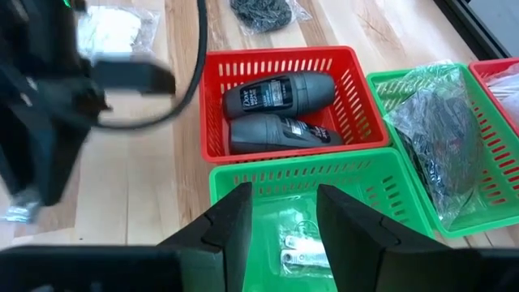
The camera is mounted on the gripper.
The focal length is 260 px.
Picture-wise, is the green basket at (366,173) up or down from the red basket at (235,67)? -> down
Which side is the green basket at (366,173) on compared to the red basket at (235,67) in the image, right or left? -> right
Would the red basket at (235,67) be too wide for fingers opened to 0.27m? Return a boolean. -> False
